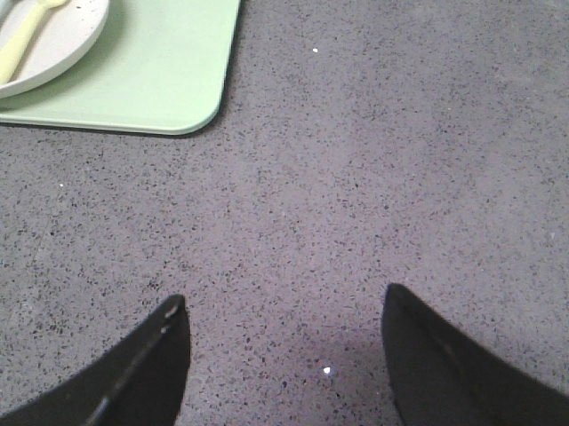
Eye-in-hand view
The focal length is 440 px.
What's the remaining forward stroke to the plate seen at (x=72, y=30) (cm)? Tell me briefly.
About 32.9 cm along the axis.

If the hand keeps moving straight where it points, how far until the fingertips are level with the fork seen at (x=12, y=51) (cm)? Tell me briefly.
30.8 cm.

How far across, left or right, is the plate seen at (x=72, y=30) from the jaws (cm)? Tell me briefly.
19.5 cm left.

distance left right from fingers to the fork seen at (x=12, y=51) (cm)? Tell me briefly.
Approximately 24.0 cm left.

